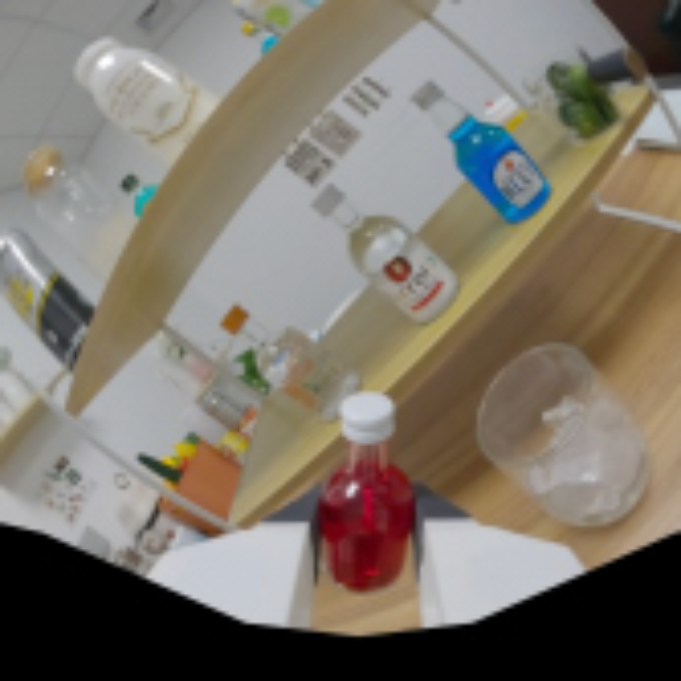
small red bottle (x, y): column 364, row 519
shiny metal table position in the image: Not in frame.
